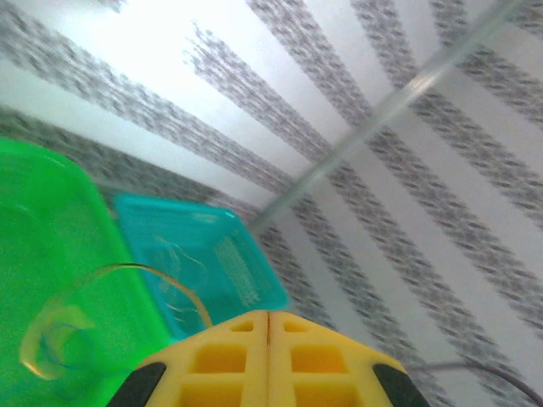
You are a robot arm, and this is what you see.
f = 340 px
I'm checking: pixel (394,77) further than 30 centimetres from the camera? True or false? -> True.
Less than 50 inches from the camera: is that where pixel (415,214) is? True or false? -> True.
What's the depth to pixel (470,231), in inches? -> 27 inches.
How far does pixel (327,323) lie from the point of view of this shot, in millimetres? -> 821 millimetres.
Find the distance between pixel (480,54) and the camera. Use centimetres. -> 76 centimetres.
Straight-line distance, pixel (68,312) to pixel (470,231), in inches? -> 29 inches.
